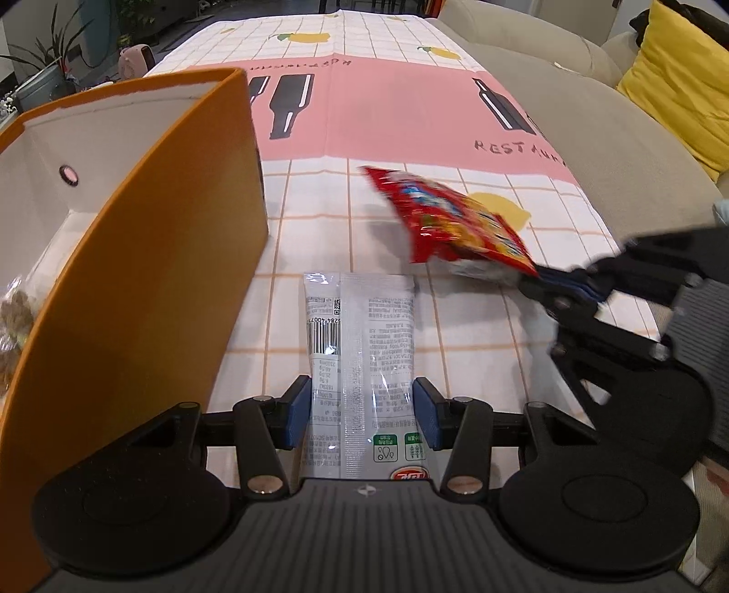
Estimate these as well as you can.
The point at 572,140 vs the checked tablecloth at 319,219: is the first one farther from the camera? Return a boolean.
True
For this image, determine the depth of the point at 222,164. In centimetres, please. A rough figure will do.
13 cm
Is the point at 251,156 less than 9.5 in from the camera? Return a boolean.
True
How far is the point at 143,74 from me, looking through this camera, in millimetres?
1218 mm
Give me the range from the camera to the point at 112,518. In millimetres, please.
40 mm
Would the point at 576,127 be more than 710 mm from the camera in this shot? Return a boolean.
False
